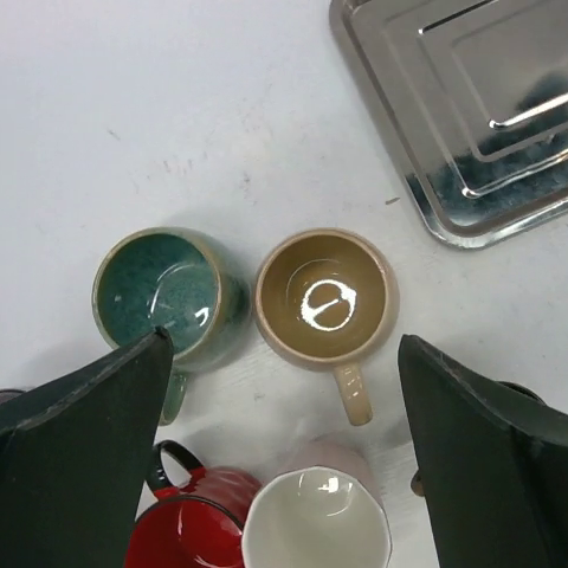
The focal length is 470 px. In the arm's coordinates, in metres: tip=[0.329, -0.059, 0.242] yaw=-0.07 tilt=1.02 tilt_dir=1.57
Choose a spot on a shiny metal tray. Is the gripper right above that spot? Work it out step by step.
Shiny metal tray: pixel (520, 109)
Spot straight below the gripper: (319, 348)
Gap right in the picture ~ 0.161 m
Gap up in the picture ~ 0.199 m
Picture right, in the arm's axes = (cos(yaw), sin(yaw)) = (cos(-0.07), sin(-0.07)) = (0.998, -0.070)
Picture up, in the arm's axes = (-sin(yaw), cos(yaw)) = (0.070, 0.998)
Move = gap right * picture right + gap up * picture up = 0.161 * (0.998, -0.070) + 0.199 * (0.070, 0.998) = (0.175, 0.187) m
Goal = tip + move = (0.329, -0.059) + (0.175, 0.187) = (0.504, 0.128) m
Distance to move = sqrt(0.175**2 + 0.187**2) = 0.256 m
Lined up (within 0.02 m)? 0.256 >= 0.02, so no
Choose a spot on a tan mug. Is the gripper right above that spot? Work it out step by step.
Tan mug: pixel (326, 286)
Spot straight below the gripper: (319, 348)
Gap right in the picture ~ 0.002 m
Gap up in the picture ~ 0.049 m
Picture right, in the arm's axes = (cos(yaw), sin(yaw)) = (cos(-0.07), sin(-0.07)) = (0.998, -0.070)
Picture up, in the arm's axes = (-sin(yaw), cos(yaw)) = (0.070, 0.998)
Move = gap right * picture right + gap up * picture up = 0.002 * (0.998, -0.070) + 0.049 * (0.070, 0.998) = (0.005, 0.049) m
Goal = tip + move = (0.329, -0.059) + (0.005, 0.049) = (0.334, -0.010) m
Distance to move = sqrt(0.005**2 + 0.049**2) = 0.049 m
Lined up (within 0.02 m)? 0.049 >= 0.02, so no
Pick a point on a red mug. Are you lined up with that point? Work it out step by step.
Red mug: pixel (191, 529)
Spot straight below the gripper: (319, 348)
Gap right in the picture ~ -0.099 m
Gap up in the picture ~ -0.137 m
Picture right, in the arm's axes = (cos(yaw), sin(yaw)) = (cos(-0.07), sin(-0.07)) = (0.998, -0.070)
Picture up, in the arm's axes = (-sin(yaw), cos(yaw)) = (0.070, 0.998)
Move = gap right * picture right + gap up * picture up = -0.099 * (0.998, -0.070) + (-0.137) * (0.070, 0.998) = (-0.108, -0.130) m
Goal = tip + move = (0.329, -0.059) + (-0.108, -0.130) = (0.221, -0.189) m
Distance to move = sqrt((-0.108)**2 + (-0.130)**2) = 0.169 m
Lined up (within 0.02 m)? 0.169 >= 0.02, so no
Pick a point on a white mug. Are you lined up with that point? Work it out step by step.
White mug: pixel (317, 517)
Spot straight below the gripper: (319, 348)
Gap right in the picture ~ -0.001 m
Gap up in the picture ~ -0.115 m
Picture right, in the arm's axes = (cos(yaw), sin(yaw)) = (cos(-0.07), sin(-0.07)) = (0.998, -0.070)
Picture up, in the arm's axes = (-sin(yaw), cos(yaw)) = (0.070, 0.998)
Move = gap right * picture right + gap up * picture up = -0.001 * (0.998, -0.070) + (-0.115) * (0.070, 0.998) = (-0.009, -0.115) m
Goal = tip + move = (0.329, -0.059) + (-0.009, -0.115) = (0.320, -0.174) m
Distance to move = sqrt((-0.009)**2 + (-0.115)**2) = 0.115 m
Lined up (within 0.02 m)? 0.115 >= 0.02, so no
